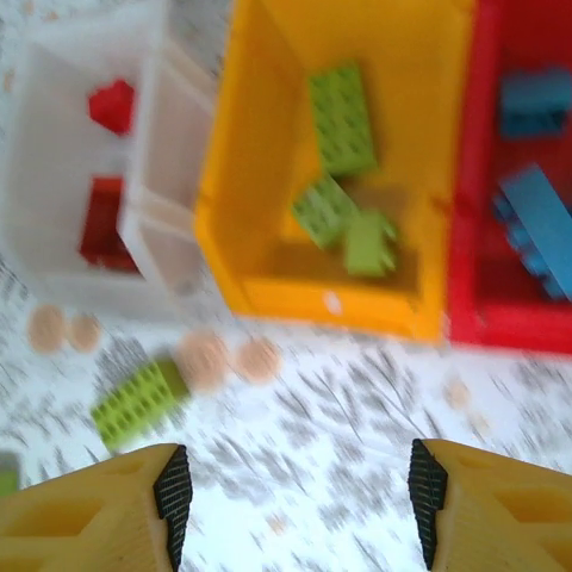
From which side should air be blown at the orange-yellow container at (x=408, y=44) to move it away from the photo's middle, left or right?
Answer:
Left.
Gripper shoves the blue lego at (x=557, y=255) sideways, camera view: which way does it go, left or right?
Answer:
Right.
